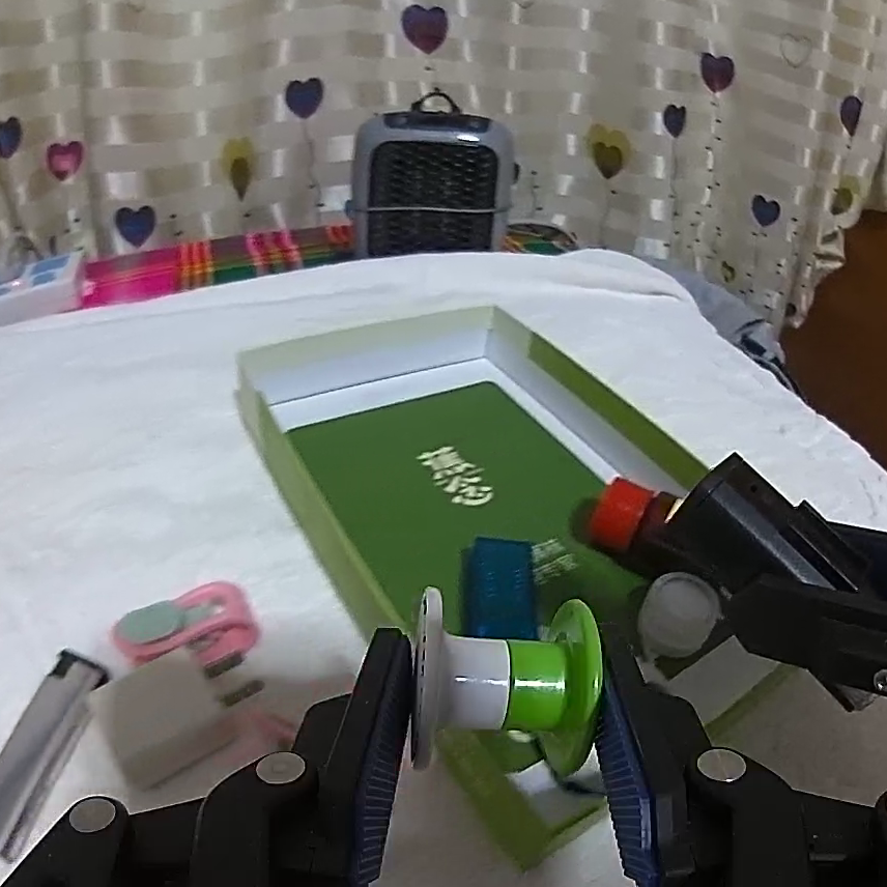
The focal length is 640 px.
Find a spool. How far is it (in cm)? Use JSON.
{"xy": [543, 685], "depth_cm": 10.1}
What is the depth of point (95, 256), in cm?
57.0
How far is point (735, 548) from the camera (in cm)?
13.3
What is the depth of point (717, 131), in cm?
83.4
